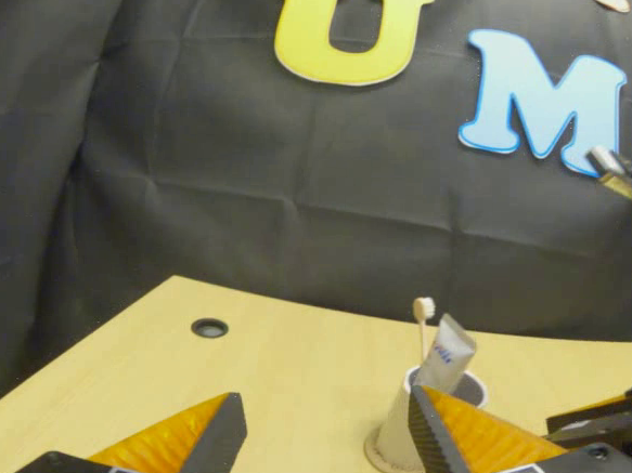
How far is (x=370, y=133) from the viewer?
2.249ft

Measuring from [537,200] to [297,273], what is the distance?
56.2 centimetres

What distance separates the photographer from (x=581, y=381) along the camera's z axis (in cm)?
46.2

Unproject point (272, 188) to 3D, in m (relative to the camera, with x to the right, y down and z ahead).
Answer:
(-0.092, -0.116, 0.729)

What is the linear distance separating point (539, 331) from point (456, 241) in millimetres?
345

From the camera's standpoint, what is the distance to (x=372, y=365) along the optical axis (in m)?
0.51

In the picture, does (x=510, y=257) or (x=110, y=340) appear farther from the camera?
(x=510, y=257)

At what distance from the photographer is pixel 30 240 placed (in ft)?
2.26

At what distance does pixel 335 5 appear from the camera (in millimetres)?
649

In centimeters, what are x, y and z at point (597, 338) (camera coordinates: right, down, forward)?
(75.0, 30.1, 65.8)

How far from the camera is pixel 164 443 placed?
0.295ft

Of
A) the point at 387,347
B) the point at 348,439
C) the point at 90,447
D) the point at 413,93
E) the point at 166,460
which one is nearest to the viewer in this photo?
the point at 166,460

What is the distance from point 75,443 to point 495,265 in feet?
2.65

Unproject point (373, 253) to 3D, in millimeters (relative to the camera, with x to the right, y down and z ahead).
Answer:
(120, 41, 717)

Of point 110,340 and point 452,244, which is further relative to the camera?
point 452,244

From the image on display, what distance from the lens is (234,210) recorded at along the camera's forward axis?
2.452ft

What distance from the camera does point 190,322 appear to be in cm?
55.2

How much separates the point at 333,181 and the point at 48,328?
3.051ft

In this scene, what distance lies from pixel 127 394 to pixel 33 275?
2.130 feet

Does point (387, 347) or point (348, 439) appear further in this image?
point (387, 347)

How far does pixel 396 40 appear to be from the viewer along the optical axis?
644 millimetres

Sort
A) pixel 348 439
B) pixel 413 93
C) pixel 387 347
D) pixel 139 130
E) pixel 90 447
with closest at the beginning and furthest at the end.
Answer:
pixel 90 447, pixel 348 439, pixel 387 347, pixel 413 93, pixel 139 130

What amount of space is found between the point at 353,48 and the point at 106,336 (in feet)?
2.61
